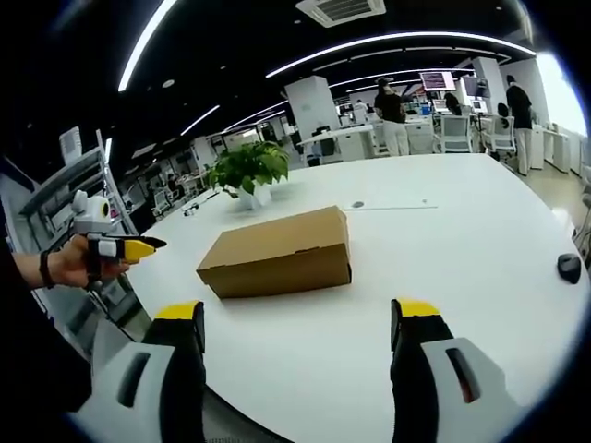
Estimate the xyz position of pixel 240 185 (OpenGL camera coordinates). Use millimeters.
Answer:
(-230, 132, -768)

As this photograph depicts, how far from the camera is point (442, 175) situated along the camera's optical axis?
575 mm

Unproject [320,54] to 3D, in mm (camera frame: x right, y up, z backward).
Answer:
(502, 3387, -2960)

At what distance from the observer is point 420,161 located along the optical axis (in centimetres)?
77.3

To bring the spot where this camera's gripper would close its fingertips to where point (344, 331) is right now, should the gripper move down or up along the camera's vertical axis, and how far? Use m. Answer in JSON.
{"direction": "down", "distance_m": 0.114}

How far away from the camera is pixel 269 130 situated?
18.293 ft

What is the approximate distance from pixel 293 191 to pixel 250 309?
64.0cm

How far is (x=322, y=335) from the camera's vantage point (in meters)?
0.26

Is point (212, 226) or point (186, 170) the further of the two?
point (186, 170)

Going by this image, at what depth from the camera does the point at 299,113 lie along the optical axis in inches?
206.29

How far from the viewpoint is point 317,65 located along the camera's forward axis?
12.909 ft

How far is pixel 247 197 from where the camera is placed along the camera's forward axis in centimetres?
82.4

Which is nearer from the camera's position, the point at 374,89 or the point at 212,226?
the point at 212,226

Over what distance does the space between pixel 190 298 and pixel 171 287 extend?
0.13 meters

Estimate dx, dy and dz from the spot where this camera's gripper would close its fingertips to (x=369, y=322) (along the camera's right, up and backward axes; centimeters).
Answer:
(9.8, -10.1, -11.9)

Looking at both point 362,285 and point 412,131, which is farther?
point 412,131

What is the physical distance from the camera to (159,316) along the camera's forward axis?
2.98 inches

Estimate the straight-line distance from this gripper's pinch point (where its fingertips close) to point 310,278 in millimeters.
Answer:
208

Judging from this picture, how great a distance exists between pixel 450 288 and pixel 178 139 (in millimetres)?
7213

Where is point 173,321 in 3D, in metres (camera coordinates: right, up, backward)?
(-0.063, -0.053, -0.074)

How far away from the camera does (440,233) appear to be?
1.146 ft

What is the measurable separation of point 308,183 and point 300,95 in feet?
17.34

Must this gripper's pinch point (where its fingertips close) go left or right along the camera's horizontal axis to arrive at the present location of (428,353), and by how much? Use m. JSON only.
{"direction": "right", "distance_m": 0.038}

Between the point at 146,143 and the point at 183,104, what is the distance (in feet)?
6.92

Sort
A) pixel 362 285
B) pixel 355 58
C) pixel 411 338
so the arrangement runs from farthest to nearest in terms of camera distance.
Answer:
pixel 355 58 > pixel 362 285 > pixel 411 338

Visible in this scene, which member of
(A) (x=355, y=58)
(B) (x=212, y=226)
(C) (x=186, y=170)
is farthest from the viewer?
(C) (x=186, y=170)

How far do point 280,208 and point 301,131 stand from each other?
5.41 m
